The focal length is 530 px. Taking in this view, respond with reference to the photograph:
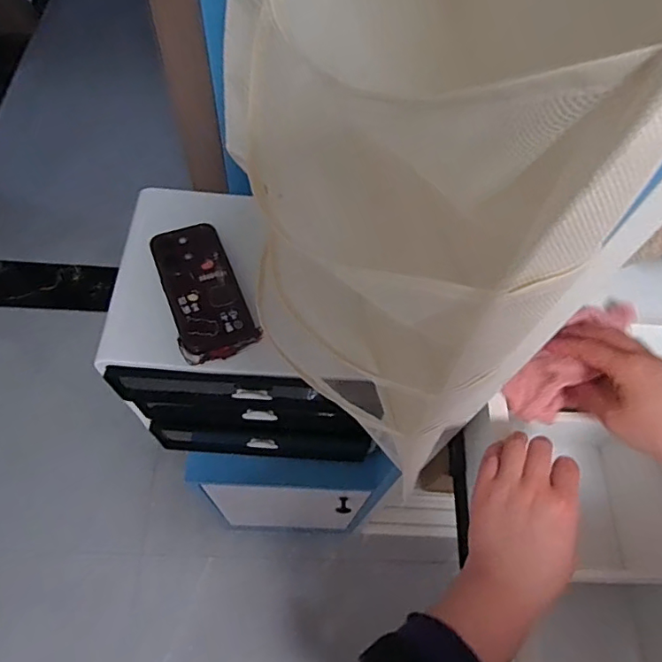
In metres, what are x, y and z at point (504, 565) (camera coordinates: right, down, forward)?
(0.127, 0.172, 0.385)

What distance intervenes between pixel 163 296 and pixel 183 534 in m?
0.92

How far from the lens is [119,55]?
161.3cm

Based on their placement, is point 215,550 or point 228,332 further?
point 215,550

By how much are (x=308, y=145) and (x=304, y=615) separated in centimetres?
132.1

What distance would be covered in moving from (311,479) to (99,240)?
1.14m

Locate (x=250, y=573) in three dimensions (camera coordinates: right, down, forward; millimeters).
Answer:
(-207, 626, 1360)

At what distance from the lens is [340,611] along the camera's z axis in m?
1.39

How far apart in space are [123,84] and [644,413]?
1.70 metres

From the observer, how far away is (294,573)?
1.39 m

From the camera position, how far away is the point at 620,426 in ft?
1.36

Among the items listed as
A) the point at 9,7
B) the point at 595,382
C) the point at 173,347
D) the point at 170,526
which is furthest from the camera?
the point at 9,7

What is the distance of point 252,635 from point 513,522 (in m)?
1.18

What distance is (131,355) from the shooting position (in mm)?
569

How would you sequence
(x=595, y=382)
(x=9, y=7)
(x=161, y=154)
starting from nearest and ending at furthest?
1. (x=595, y=382)
2. (x=161, y=154)
3. (x=9, y=7)

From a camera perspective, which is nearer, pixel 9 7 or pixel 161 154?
pixel 161 154

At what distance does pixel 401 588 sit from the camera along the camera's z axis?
56.42 inches

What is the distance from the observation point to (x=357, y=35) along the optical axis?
345 mm

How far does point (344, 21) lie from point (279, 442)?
0.57m

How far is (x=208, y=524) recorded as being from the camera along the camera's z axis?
1335 millimetres

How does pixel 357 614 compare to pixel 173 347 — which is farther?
pixel 357 614

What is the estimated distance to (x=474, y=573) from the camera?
385mm

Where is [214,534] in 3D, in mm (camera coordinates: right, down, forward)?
(-296, 518, 1337)
